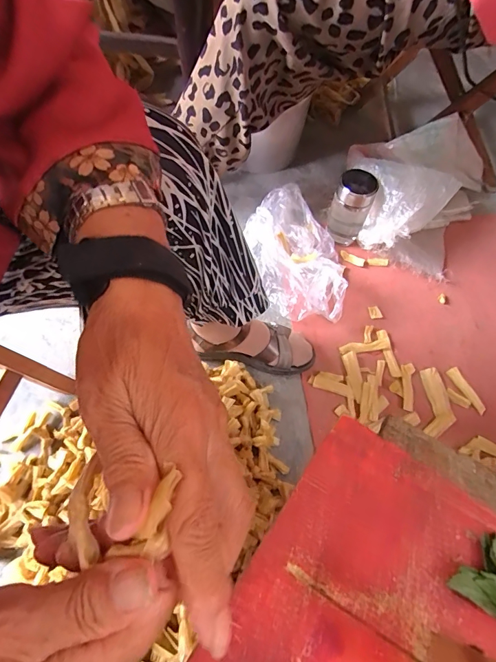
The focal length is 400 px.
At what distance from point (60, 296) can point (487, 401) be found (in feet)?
2.324

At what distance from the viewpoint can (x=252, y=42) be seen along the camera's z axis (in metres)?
0.526

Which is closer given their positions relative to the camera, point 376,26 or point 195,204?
point 195,204

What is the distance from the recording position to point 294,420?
688 millimetres

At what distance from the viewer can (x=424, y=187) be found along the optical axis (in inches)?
28.39

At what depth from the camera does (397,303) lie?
793 mm

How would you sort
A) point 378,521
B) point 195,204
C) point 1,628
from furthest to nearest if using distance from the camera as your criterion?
point 195,204
point 378,521
point 1,628

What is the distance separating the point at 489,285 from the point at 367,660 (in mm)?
815

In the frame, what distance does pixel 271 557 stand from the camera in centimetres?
21.4

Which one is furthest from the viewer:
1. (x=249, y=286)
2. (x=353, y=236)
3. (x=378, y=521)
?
(x=353, y=236)

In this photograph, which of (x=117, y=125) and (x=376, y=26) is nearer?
(x=117, y=125)

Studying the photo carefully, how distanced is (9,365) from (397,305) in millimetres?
690

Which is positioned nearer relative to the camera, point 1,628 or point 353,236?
point 1,628

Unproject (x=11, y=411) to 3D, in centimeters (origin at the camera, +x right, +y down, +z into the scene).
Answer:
(-38.7, 13.0, 67.8)

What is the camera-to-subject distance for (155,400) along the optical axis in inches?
6.81

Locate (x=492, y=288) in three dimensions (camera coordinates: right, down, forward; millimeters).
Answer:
(515, -90, 817)

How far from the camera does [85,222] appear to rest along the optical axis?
22.2 cm

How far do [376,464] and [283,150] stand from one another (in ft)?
2.811

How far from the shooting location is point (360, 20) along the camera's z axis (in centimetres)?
49.9

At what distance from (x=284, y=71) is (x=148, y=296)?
53.5cm

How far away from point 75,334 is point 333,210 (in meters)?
0.567

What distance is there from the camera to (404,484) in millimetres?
231

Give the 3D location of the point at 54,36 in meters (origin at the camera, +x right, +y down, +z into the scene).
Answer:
(-0.110, -0.169, 0.228)
